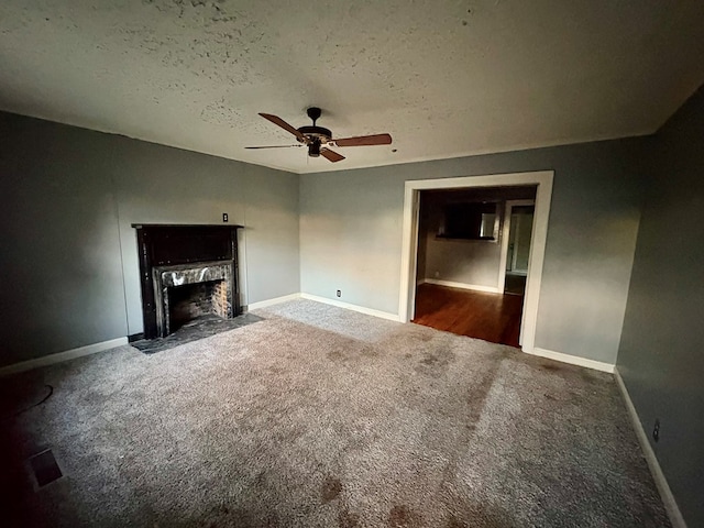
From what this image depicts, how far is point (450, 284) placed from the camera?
6.81 m

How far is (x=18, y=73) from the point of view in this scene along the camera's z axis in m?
1.82

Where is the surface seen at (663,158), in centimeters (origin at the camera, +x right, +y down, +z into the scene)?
(243, -82, 222)

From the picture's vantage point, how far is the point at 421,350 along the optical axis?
3.26 m

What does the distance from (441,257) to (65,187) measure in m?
6.48

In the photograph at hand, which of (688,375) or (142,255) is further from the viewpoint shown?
(142,255)

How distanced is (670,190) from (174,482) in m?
3.64

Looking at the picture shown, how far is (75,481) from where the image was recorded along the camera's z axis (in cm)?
153

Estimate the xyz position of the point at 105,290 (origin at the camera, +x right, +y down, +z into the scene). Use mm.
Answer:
(-2674, 292, 3096)

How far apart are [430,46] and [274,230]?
381 centimetres

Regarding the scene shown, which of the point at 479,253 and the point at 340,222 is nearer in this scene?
the point at 340,222

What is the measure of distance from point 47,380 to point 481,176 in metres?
4.76

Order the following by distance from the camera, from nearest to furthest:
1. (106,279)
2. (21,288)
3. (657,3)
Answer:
(657,3) → (21,288) → (106,279)

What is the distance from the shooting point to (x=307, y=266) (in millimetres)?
5293

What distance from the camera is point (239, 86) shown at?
1.95m

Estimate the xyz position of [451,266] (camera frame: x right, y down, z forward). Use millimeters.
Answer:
(2365, 65, 6793)

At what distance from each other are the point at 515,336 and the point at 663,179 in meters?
2.24

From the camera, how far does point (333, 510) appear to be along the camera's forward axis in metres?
1.39

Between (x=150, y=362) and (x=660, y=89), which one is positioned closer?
(x=660, y=89)

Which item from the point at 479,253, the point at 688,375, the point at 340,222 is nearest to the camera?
the point at 688,375

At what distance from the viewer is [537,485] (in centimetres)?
156

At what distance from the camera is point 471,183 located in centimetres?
349

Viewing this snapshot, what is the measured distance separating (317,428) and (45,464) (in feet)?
5.06
